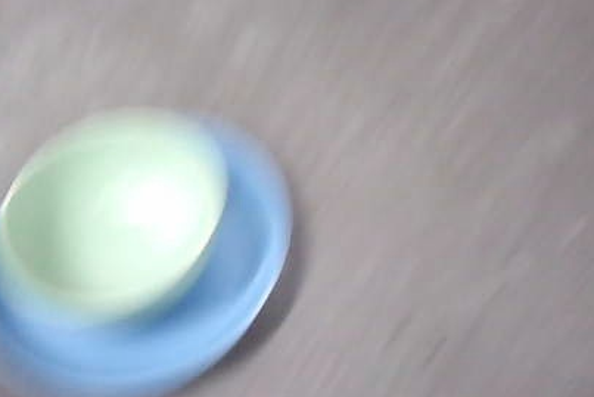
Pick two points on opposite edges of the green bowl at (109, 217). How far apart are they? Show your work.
True size ≈ 12.4 cm
Opposite edges: (20, 173), (205, 247)
Size in pixels = √((205 − 20)² + (247 − 173)²) = 199 px
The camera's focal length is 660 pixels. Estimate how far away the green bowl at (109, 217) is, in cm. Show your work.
Depth = focal length × true size / size in pixels = 660 × 12.4 / 199 = 41.1 cm
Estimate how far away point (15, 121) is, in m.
0.531
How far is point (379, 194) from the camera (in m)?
0.458
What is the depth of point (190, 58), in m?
0.553
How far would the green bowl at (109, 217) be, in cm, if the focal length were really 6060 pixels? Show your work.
Depth = focal length × true size / size in pixels = 6060 × 12.4 / 199 = 377.6 cm
